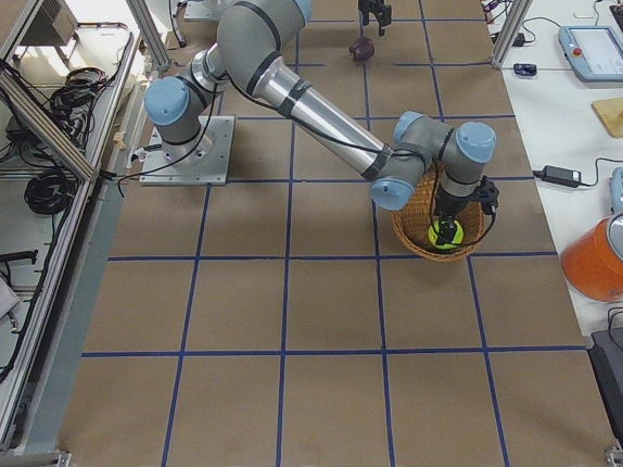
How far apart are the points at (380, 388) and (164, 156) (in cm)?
86.8
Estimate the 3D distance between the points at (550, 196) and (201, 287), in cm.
106.2
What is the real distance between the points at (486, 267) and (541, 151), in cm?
52.6
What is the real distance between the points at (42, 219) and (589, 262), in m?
2.162
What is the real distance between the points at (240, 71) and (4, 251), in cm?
171.8
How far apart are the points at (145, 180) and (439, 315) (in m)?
0.899
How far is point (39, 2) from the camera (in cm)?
160.8
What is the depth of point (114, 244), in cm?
108.3
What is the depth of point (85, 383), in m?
0.914
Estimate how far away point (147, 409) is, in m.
0.889
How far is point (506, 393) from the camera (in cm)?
89.8
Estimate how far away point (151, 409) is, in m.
0.890
